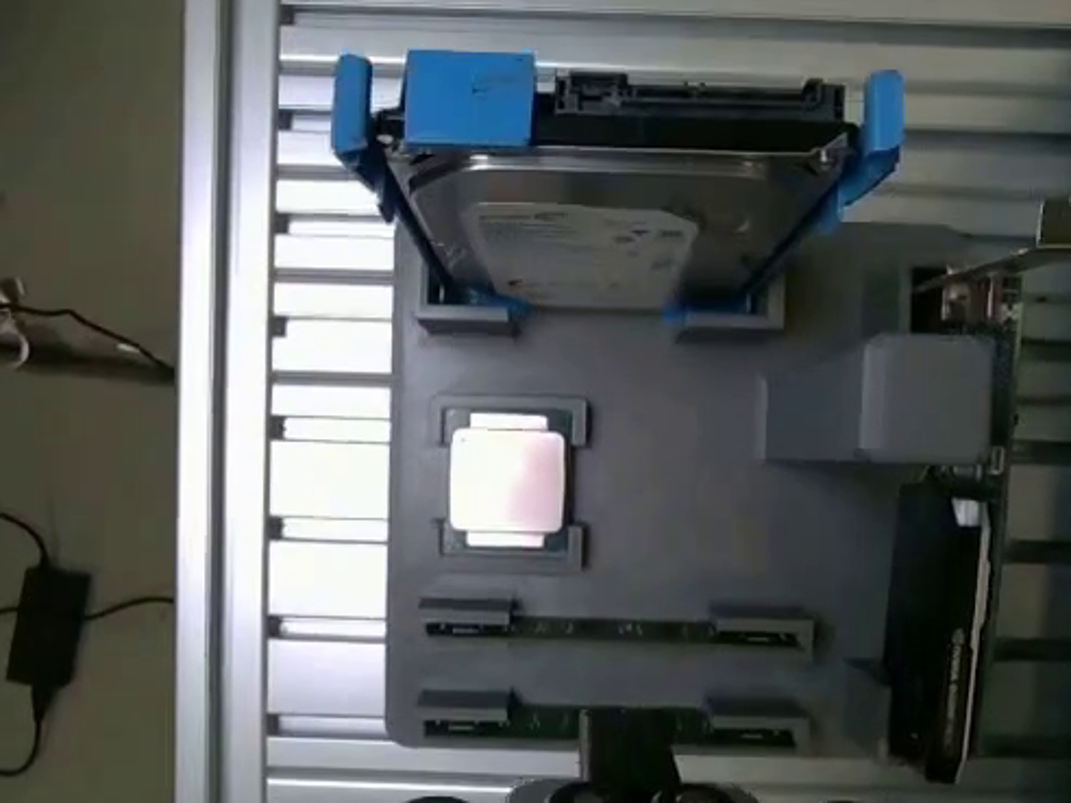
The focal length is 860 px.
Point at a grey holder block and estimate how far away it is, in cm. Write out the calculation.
Position in the image: (902, 397)
Endpoints: (875, 462), (878, 336)
Size in pixels = √((878 − 875)² + (462 − 336)²) = 126 px
Physical size ≈ 2.8 cm
Depth = focal length × physical size / size in pixels = 860 × 2.8 / 126 = 19.1 cm
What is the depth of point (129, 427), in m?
1.192
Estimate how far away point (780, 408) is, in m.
0.300
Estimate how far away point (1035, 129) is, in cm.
32.8
